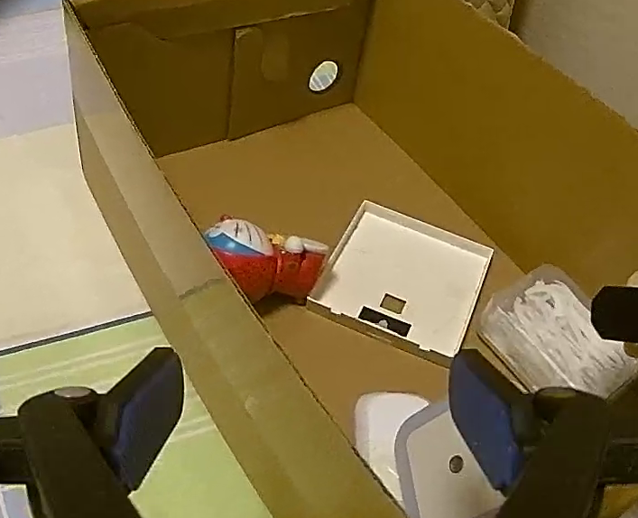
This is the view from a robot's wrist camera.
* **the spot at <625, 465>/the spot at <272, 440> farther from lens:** spot at <272, 440>
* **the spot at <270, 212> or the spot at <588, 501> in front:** spot at <588, 501>
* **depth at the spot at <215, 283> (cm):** 21.8
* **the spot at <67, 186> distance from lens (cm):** 40.6
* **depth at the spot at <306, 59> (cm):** 43.6
